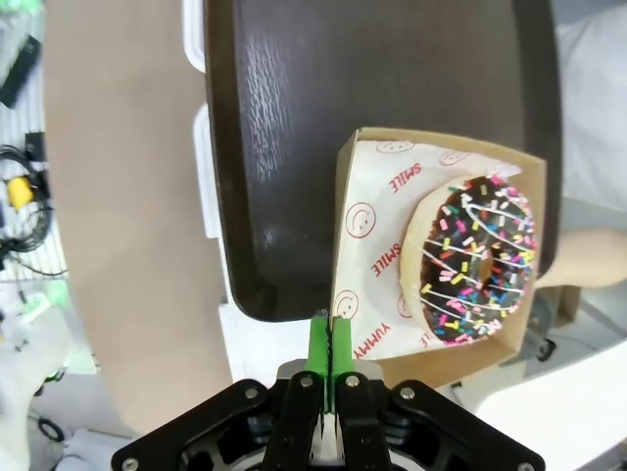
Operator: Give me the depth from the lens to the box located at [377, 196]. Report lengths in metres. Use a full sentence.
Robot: The box located at [377, 196] appears at a camera distance of 0.168 metres.
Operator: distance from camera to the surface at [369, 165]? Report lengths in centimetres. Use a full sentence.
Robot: Measured from the camera, the surface at [369, 165] is 16.4 centimetres away.
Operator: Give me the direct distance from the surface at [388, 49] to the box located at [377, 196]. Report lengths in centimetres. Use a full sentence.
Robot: Between the surface at [388, 49] and the box located at [377, 196], the distance is 16.6 centimetres.
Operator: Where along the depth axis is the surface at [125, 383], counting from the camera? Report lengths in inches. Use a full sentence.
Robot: The depth of the surface at [125, 383] is 21.2 inches.
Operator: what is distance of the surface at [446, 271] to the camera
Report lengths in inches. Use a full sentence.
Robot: From the lens, the surface at [446, 271] is about 6.5 inches away.
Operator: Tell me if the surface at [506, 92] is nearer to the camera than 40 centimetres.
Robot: Yes.
